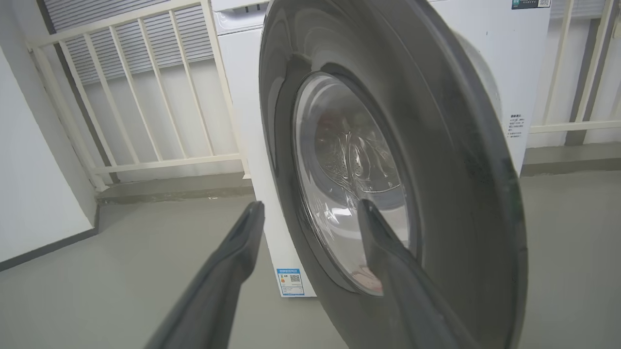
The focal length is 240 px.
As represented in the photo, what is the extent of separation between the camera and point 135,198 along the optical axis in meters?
1.26

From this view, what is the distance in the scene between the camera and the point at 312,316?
24.34 inches

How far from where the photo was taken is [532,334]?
0.53 m

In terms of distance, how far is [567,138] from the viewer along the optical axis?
3.896 ft
